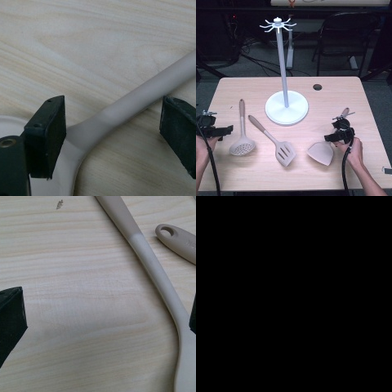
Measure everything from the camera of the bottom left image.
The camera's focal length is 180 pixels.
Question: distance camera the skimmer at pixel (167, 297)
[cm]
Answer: 15.7

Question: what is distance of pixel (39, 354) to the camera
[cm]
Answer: 14.3

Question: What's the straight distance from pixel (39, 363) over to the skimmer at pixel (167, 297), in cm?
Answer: 12.2

